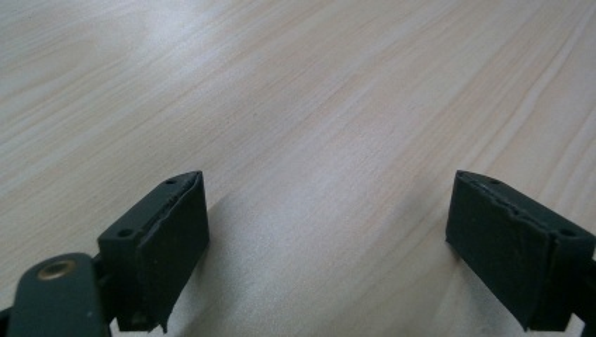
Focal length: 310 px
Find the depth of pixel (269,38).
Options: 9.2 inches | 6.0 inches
6.0 inches
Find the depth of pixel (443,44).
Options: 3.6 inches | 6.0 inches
6.0 inches
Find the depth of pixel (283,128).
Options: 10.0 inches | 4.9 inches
4.9 inches
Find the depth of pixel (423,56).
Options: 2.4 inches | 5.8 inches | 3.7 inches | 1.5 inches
5.8 inches
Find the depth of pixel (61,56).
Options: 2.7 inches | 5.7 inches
5.7 inches
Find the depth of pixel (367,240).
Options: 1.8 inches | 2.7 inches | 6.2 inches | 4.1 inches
4.1 inches
